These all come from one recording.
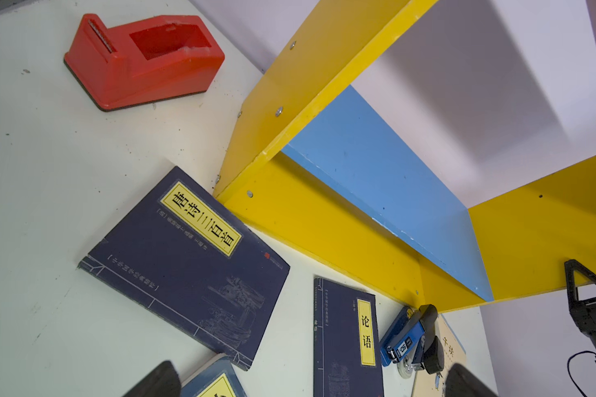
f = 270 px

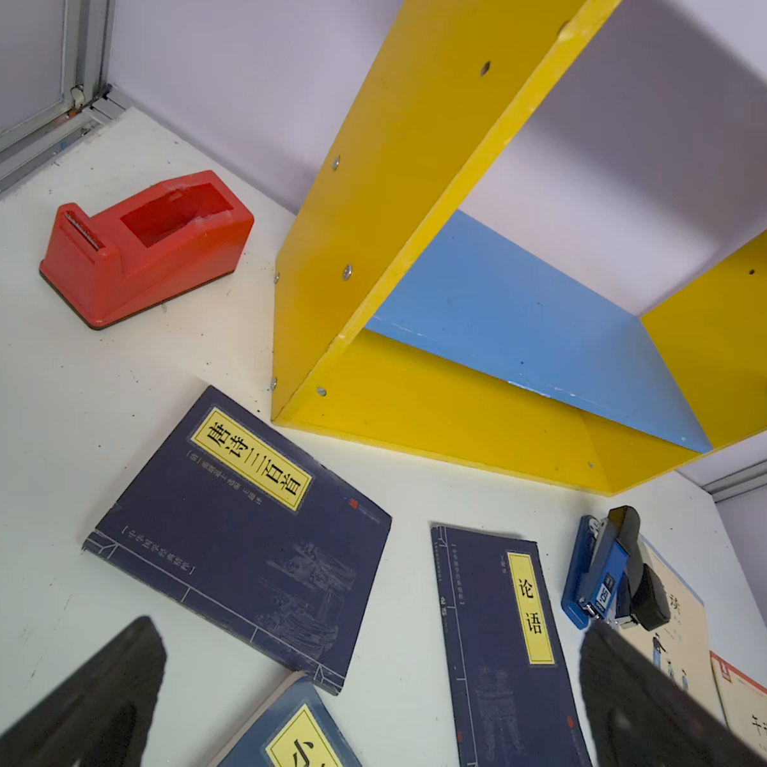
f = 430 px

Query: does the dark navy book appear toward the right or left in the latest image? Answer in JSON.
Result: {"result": "left"}
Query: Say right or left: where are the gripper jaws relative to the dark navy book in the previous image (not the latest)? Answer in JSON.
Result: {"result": "right"}
